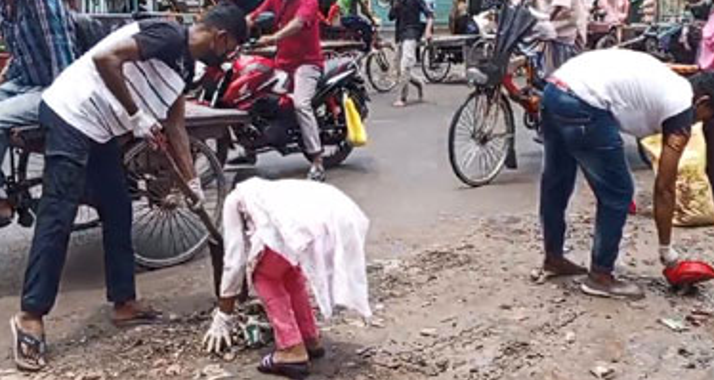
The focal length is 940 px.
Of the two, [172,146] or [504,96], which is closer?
[172,146]

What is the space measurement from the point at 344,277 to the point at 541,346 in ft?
3.47

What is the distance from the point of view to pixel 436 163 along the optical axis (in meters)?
8.07

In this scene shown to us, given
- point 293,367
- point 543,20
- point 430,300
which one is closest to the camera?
point 293,367

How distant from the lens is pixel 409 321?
4.32 meters

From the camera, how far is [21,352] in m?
3.78

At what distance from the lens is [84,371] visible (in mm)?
3762

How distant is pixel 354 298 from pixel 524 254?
2.06 meters

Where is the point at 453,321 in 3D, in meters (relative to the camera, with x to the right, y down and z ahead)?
(0.44, 0.61, 4.34)

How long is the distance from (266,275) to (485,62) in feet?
12.7

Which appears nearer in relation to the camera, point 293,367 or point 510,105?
point 293,367

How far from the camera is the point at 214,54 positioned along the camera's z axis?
13.3 feet

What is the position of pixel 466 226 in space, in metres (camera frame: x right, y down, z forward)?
(0.70, 0.23, 6.01)

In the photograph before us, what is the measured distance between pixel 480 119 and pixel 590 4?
945 cm

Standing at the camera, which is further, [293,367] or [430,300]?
[430,300]

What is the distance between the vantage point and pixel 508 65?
6.93 metres

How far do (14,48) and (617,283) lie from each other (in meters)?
3.23

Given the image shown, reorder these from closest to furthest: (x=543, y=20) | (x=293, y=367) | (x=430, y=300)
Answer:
(x=293, y=367) < (x=430, y=300) < (x=543, y=20)

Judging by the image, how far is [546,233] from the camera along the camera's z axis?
4.91 m

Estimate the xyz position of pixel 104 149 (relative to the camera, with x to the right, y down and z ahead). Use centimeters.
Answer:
(-114, -18, 424)

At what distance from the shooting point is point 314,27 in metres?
6.96

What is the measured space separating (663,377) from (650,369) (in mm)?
78

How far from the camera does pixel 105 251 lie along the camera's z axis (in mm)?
4303
